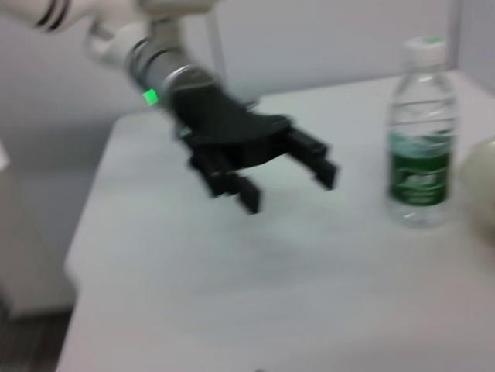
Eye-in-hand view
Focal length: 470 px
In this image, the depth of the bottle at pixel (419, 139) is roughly 415 mm.
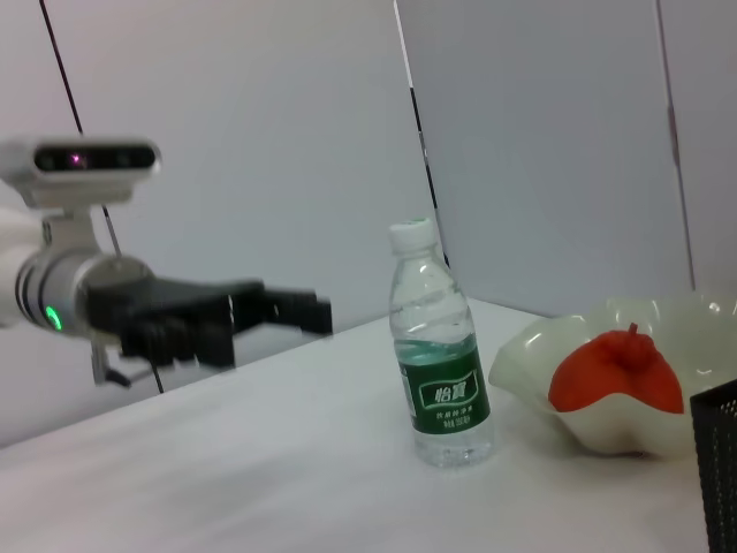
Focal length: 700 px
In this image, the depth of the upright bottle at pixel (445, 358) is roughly 481 mm.
